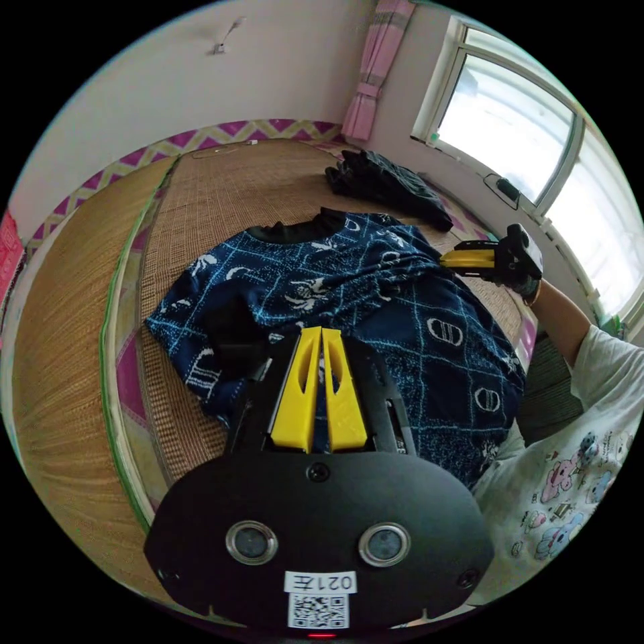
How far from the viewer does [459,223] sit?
0.747m

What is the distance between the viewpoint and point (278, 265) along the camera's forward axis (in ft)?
1.076

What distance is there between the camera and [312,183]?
600 millimetres

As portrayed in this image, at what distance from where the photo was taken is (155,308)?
25.2 cm

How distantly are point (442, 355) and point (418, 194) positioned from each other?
59.9 cm

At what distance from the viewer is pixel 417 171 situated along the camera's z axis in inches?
44.76

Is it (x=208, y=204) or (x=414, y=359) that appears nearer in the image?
(x=414, y=359)

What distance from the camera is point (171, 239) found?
339mm

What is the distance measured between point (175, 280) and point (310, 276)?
264 mm

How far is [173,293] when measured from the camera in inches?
10.51

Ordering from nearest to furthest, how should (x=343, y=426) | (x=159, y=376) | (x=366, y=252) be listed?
(x=343, y=426) → (x=159, y=376) → (x=366, y=252)

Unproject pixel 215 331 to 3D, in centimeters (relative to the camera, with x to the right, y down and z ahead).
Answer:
(-16.2, 0.3, 25.0)

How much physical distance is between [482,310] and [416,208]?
0.429 m

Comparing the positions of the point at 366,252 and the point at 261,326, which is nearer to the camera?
the point at 261,326

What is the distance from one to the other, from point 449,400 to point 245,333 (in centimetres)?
35.1

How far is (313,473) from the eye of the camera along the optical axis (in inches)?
1.94

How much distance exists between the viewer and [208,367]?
0.227 meters

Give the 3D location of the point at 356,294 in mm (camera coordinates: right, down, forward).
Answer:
(53, -59, 324)

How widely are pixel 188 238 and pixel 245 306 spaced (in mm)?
282

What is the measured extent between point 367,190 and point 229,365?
663mm

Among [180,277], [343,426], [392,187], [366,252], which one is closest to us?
[343,426]

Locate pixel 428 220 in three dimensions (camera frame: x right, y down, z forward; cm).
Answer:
(38.8, -40.7, 58.3)

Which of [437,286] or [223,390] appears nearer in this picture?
[223,390]
